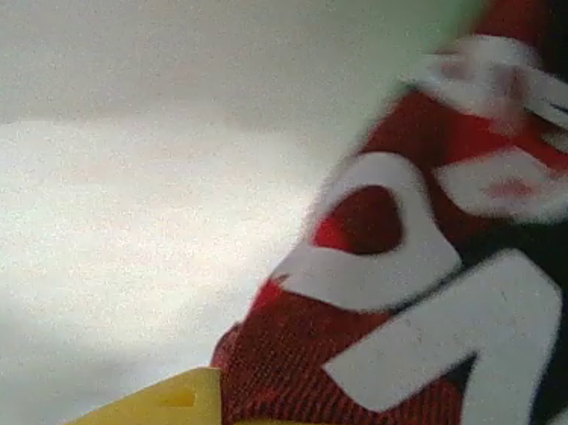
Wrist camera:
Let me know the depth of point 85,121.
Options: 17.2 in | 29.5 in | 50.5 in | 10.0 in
10.0 in
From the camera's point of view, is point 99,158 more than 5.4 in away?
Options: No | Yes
Yes
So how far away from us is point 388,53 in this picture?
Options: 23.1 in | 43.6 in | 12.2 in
12.2 in
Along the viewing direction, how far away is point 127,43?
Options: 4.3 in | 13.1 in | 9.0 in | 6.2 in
9.0 in
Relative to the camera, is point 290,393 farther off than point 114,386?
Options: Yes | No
No
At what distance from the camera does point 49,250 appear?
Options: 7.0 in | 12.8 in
12.8 in
